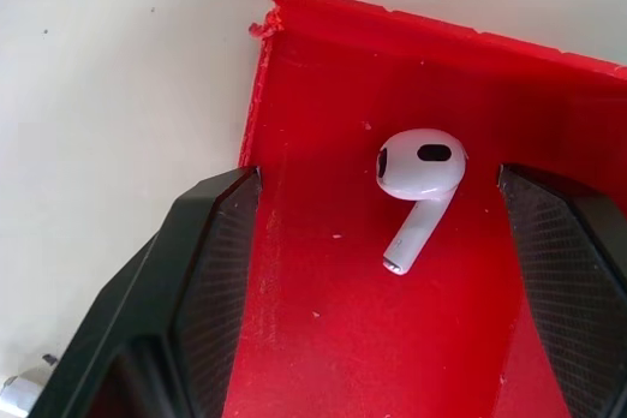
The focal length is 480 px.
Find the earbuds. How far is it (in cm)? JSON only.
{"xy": [417, 177], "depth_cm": 9.8}
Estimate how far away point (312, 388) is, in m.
0.117
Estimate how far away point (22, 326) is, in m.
0.107
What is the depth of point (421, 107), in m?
0.109
